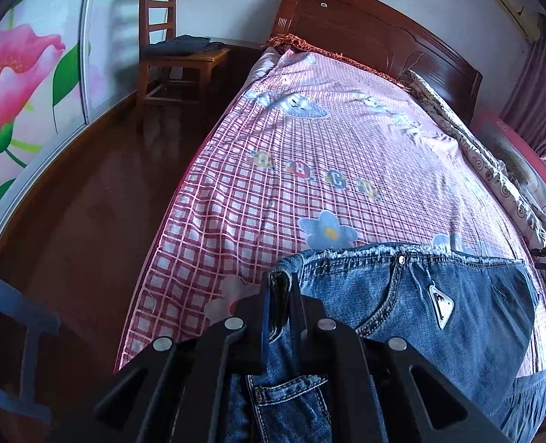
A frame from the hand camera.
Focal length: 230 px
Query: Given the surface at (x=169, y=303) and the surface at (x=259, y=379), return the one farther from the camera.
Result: surface at (x=169, y=303)
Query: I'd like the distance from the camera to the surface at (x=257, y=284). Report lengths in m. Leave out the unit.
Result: 0.161
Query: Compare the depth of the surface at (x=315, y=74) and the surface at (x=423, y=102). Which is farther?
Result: surface at (x=423, y=102)
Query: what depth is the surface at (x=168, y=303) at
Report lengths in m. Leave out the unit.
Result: 0.131
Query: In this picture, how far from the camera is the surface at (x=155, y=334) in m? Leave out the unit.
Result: 0.116
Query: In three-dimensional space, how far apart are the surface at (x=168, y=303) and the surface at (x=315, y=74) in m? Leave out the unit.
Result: 0.824
